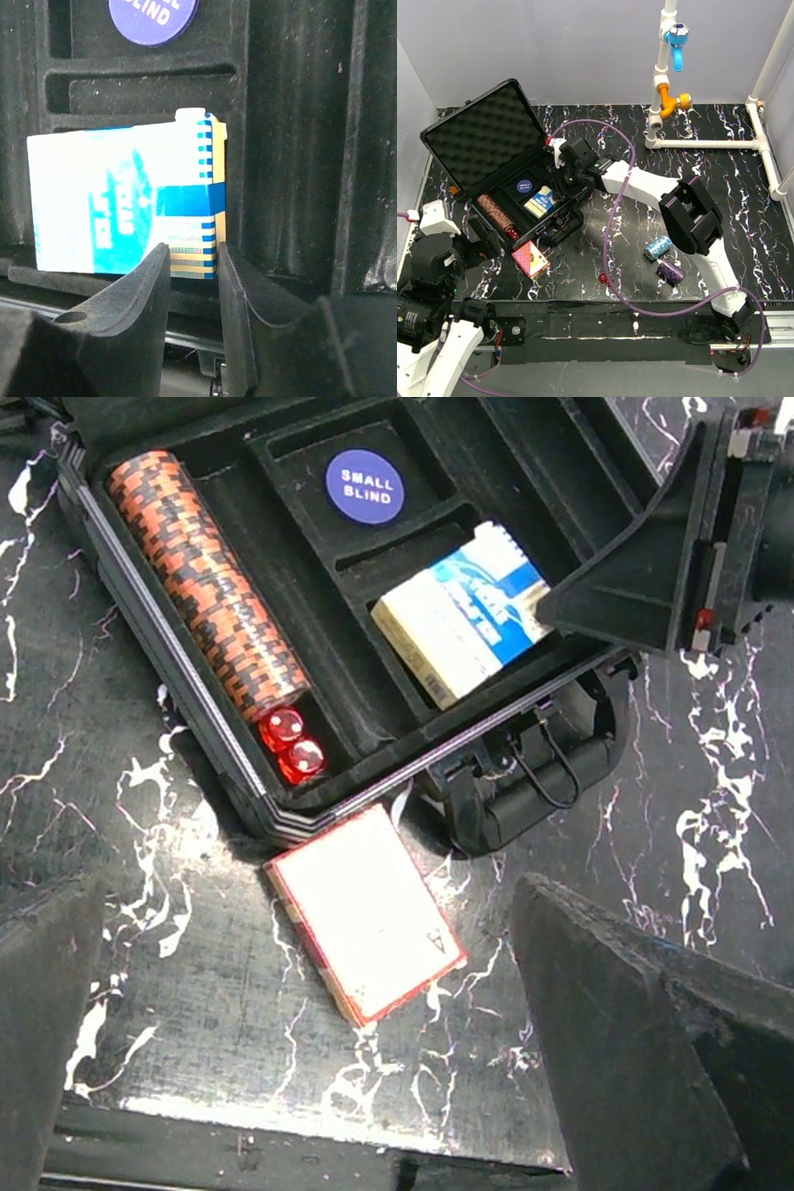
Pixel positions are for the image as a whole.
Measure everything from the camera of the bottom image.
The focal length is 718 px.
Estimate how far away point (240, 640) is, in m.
0.330
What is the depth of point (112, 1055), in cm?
32.3
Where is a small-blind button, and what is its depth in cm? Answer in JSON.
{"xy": [363, 485], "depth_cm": 40.7}
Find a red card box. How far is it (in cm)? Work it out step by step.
Location: (369, 912)
Edges: (308, 949), (425, 883)
Span in pixels = √((425 - 308)² + (949 - 883)²) = 134 px
Actual span ≈ 6.8 cm
Depth = focal length · actual span / span in pixels = 718 · 6.8 / 134 = 36.4 cm
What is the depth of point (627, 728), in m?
0.414
